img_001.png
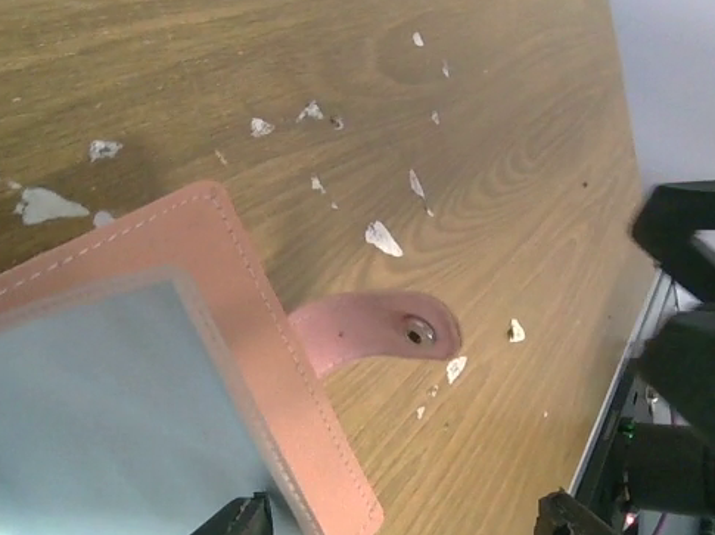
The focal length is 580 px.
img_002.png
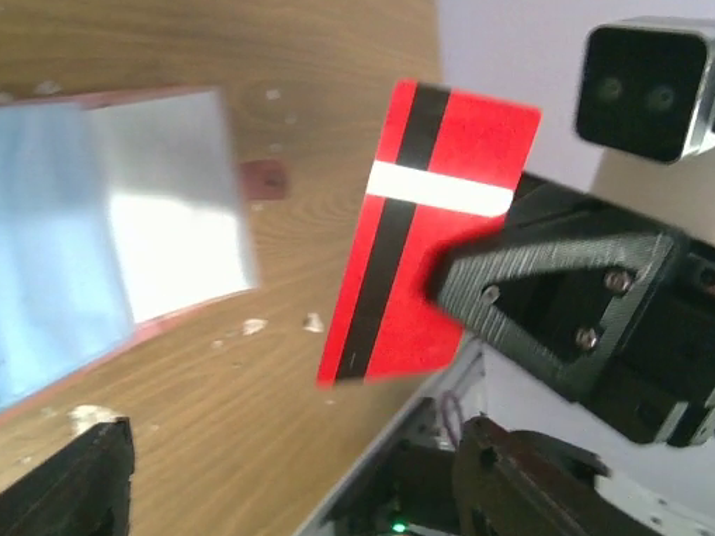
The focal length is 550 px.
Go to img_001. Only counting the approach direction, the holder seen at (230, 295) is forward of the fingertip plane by 5 cm.
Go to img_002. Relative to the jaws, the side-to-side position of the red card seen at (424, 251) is 4 cm to the right.
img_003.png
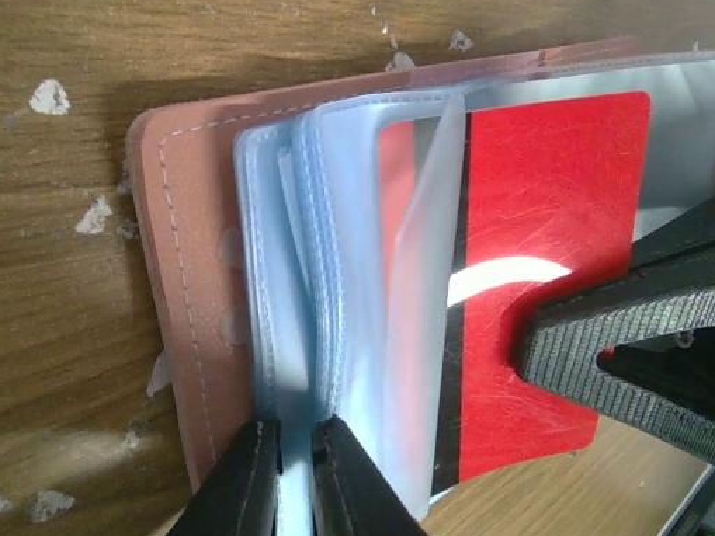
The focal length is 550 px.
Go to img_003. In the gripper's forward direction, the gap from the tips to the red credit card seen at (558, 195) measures 3 cm.
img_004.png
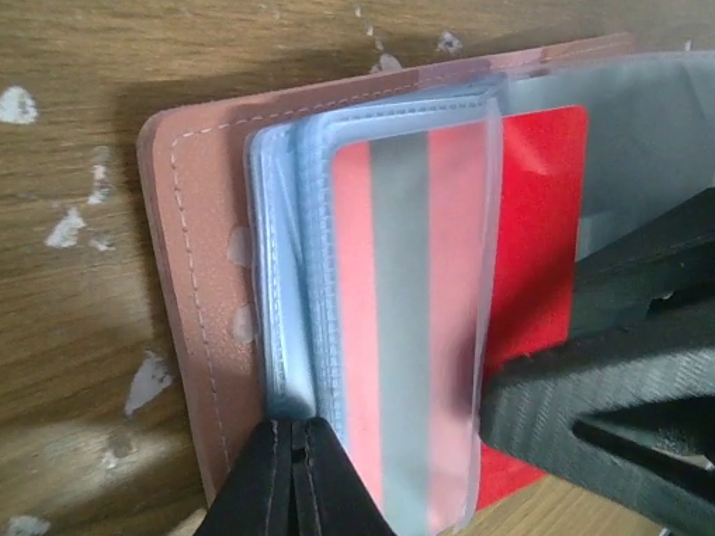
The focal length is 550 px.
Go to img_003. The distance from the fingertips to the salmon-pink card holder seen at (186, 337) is 3 cm.
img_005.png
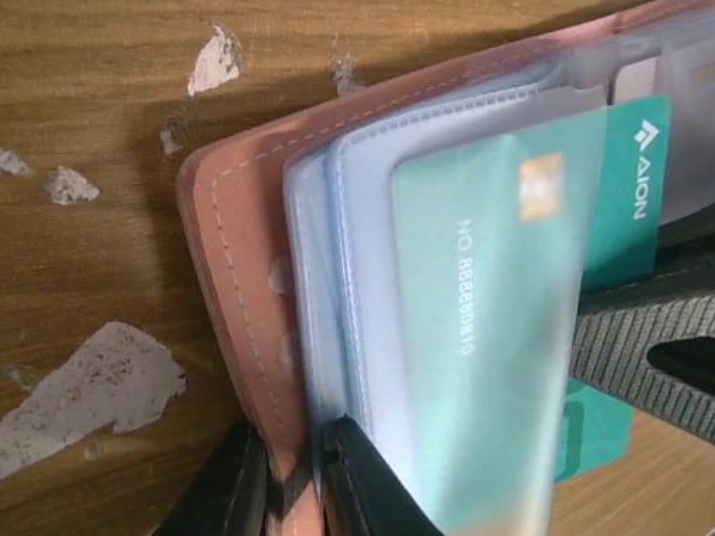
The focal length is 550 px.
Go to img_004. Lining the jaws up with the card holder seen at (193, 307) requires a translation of 1 cm to the left and 3 cm up.
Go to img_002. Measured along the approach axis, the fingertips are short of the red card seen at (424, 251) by 7 cm.
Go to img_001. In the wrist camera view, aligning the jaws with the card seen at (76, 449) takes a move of 6 cm to the left and 1 cm up.
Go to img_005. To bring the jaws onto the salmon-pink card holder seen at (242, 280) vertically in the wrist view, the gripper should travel 3 cm up.
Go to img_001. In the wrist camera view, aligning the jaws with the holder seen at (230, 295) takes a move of 4 cm to the left and 2 cm up.
